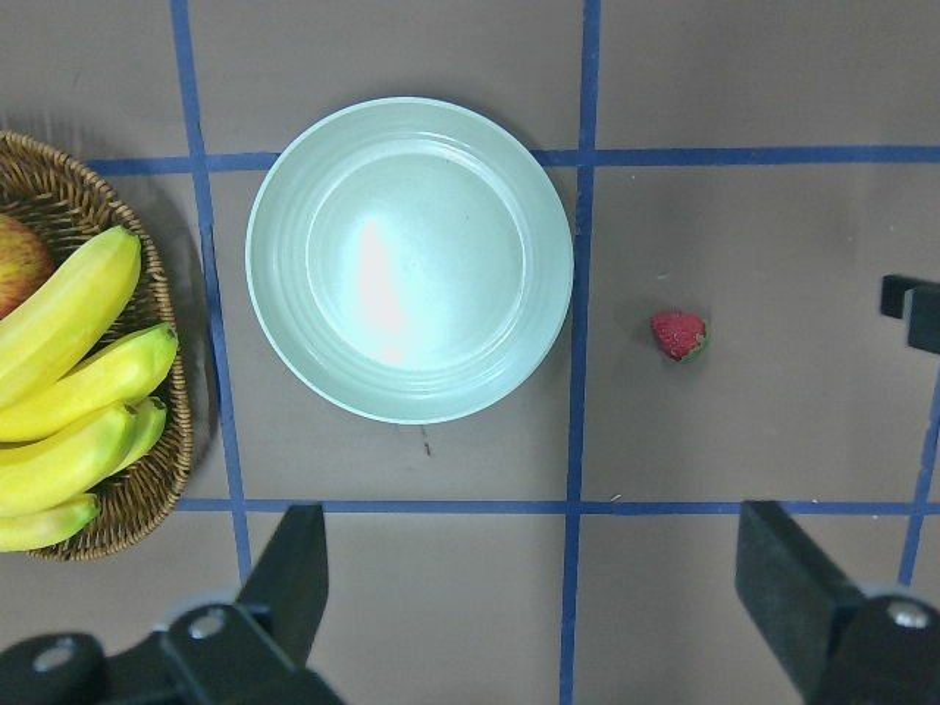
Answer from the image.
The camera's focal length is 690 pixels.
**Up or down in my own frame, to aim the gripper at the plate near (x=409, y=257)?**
Shift up.

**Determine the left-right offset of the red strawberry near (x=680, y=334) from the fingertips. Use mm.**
Around 104 mm right.

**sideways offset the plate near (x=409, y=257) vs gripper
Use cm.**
Estimate: 6.4 cm left.

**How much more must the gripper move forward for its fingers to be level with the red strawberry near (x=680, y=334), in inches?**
Around 10.6 in forward.

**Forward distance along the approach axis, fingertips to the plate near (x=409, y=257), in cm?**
Around 28.5 cm forward.

